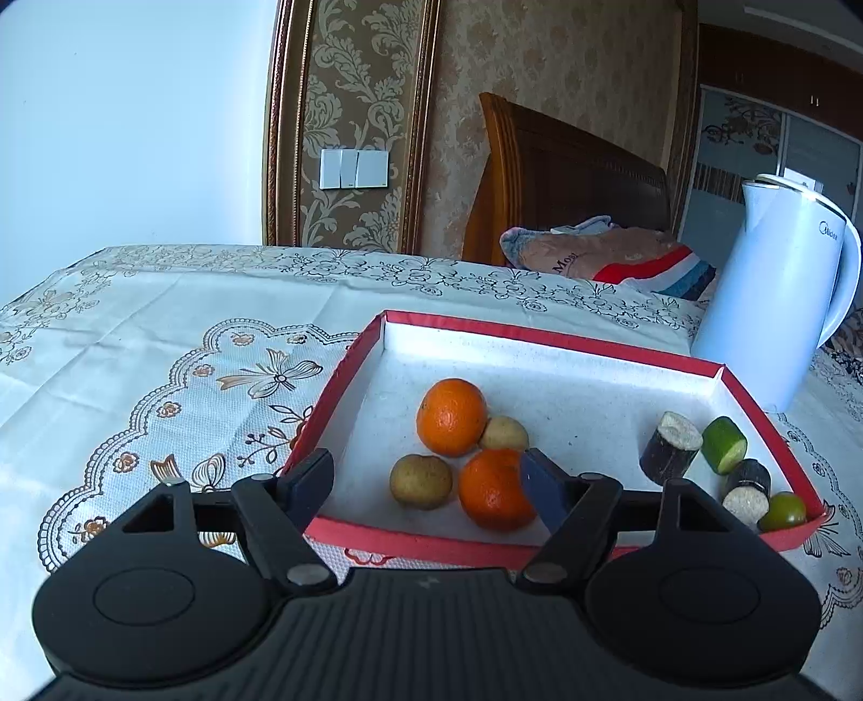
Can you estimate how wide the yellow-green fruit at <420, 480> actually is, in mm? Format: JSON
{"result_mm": 30}

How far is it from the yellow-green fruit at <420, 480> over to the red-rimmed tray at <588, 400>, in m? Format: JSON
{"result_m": 0.169}

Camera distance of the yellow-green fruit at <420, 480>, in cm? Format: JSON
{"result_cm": 18.3}

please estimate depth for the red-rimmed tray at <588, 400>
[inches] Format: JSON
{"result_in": 11.5}

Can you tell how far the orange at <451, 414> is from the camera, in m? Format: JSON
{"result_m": 0.212}

